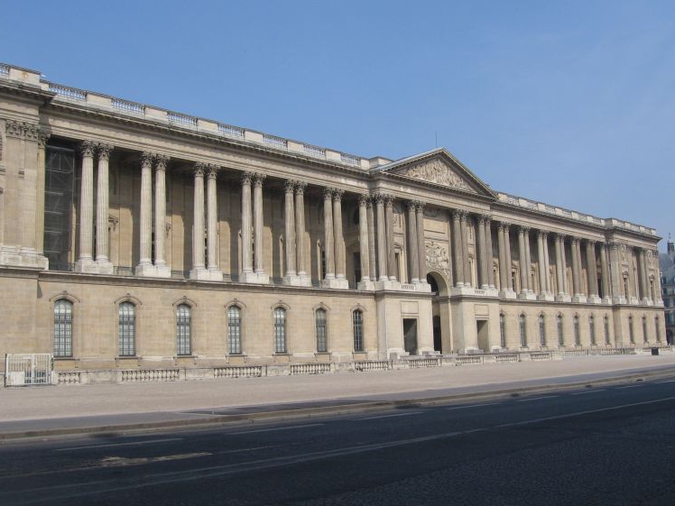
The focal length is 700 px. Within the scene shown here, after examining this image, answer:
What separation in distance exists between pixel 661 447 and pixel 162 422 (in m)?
11.0

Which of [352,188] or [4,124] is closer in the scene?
[4,124]

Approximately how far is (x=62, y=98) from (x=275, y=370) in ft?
65.7

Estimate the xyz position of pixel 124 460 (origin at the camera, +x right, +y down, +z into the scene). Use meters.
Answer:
(-3.48, 3.38, 11.41)

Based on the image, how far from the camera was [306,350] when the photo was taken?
51187 millimetres

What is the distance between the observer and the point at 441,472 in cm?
961

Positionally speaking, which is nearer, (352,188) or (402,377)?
(402,377)

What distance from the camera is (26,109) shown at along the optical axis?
3836 cm

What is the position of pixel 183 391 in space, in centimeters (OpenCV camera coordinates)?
(-618, 558, 2813)

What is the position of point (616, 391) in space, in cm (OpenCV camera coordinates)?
(1007, 498, 2520)

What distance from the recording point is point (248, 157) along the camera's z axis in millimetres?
49846

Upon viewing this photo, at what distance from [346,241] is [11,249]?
93.3 ft

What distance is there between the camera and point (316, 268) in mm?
56220

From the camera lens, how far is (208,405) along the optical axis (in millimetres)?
22285

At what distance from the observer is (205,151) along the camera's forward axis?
47.4 meters

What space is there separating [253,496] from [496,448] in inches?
199

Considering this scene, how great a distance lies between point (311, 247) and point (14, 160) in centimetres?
2436

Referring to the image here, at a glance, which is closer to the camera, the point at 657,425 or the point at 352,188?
the point at 657,425

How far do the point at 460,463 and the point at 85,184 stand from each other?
36249mm

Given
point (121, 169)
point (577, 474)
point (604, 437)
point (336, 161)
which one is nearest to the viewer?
point (577, 474)

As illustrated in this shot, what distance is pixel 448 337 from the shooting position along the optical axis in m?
63.0

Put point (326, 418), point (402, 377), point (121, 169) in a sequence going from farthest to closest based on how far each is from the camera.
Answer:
point (121, 169) > point (402, 377) > point (326, 418)

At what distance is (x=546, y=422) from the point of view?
51.1ft
